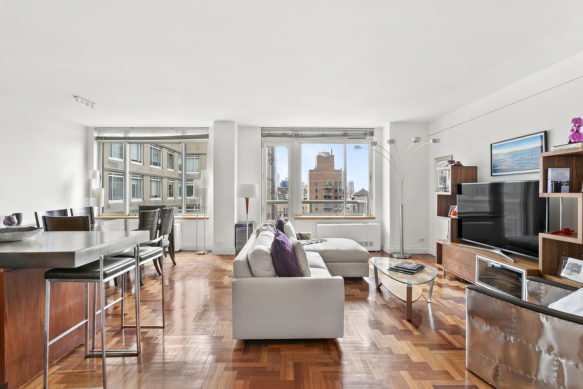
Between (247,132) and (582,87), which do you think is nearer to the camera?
(582,87)

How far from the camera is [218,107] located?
487cm

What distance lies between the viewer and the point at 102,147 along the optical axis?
252 inches

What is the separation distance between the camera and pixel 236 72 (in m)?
3.40

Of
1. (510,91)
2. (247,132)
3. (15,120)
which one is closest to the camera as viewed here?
(510,91)

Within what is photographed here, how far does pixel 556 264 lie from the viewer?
289 centimetres

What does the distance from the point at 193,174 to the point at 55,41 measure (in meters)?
3.99

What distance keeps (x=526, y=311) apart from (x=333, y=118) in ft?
14.5

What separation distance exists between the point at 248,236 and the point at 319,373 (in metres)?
3.89

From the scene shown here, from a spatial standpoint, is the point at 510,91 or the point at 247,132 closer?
the point at 510,91

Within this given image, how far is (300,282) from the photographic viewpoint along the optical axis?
2.46 metres

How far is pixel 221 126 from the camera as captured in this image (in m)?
5.86

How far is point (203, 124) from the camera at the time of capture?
6039 millimetres

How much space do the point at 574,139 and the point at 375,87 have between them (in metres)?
2.07

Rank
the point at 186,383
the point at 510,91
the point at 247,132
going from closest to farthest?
the point at 186,383 → the point at 510,91 → the point at 247,132

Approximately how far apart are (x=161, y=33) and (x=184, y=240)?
4.65 meters

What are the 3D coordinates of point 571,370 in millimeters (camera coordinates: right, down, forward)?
(1394, 874, 1506)

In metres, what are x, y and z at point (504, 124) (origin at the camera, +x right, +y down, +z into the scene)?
(2.79, -0.92, 3.96)

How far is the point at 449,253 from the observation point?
4301mm

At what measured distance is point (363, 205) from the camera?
6.54m

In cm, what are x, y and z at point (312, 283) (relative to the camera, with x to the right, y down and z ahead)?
(17, 72, 246)

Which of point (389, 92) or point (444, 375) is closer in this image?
point (444, 375)

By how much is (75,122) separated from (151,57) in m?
4.00
